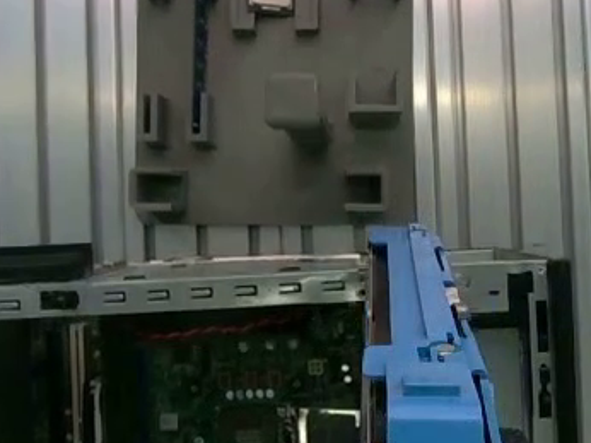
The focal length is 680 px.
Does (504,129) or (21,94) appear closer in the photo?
(504,129)

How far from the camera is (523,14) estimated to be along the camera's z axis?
0.503 m

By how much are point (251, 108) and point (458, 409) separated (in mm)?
412

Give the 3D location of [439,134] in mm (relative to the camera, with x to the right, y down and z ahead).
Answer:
(110, -67, 509)

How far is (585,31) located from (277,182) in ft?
0.869

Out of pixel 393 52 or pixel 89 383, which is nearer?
pixel 89 383

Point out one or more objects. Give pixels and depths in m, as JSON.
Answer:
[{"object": "disk", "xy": [426, 361], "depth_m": 0.153}, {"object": "grey fixture tray", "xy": [274, 81], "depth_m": 0.374}]

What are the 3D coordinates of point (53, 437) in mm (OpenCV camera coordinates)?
(-173, 155, 516)

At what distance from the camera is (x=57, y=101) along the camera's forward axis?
1.775 ft

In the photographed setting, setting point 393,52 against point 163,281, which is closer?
point 163,281

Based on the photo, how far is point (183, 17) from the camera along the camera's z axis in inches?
20.46

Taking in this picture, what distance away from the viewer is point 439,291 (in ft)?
0.644

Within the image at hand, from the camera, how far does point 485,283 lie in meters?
0.336

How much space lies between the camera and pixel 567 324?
1.091ft

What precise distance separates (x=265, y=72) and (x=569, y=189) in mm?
248

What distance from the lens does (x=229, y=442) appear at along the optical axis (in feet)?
1.656

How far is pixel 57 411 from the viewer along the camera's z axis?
51.5 centimetres

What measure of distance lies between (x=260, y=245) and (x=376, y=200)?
0.099m
